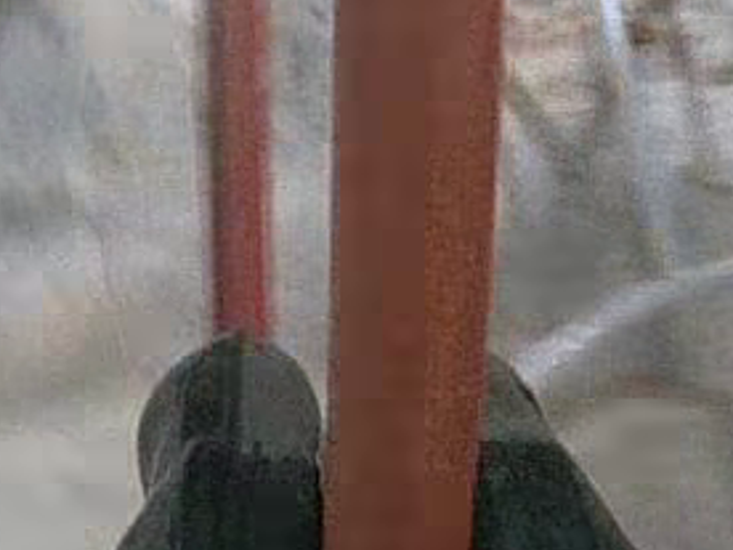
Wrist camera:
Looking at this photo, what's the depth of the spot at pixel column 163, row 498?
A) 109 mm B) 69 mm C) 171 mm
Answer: B
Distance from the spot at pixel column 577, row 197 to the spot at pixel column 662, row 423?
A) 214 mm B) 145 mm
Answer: A
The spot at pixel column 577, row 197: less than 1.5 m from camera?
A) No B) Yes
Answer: B
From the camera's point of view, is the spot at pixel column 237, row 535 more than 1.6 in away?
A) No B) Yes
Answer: B
